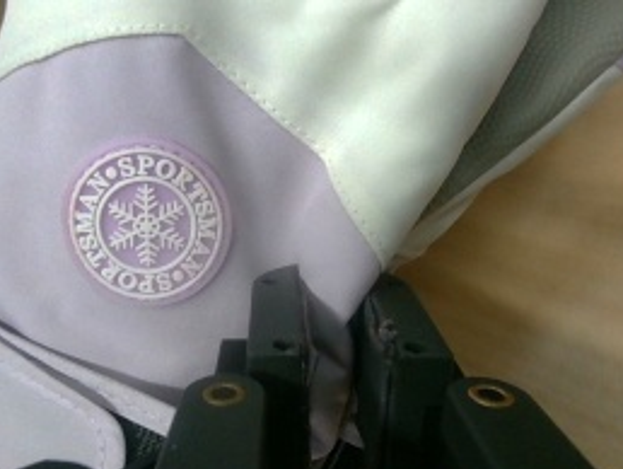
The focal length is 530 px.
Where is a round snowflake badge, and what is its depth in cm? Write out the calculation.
Pixel: (148, 223)
Edge pixels: (129, 149), (166, 299)
Size in pixels = sqrt((166 - 129)^2 + (299 - 149)^2) = 154 px
Real size: about 2.9 cm
Distance from the camera = focal length * real size / size in pixels = 530 * 2.9 / 154 = 10.0 cm
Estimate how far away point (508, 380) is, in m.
0.157
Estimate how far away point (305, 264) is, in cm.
10.3
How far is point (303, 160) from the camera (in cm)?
9.6
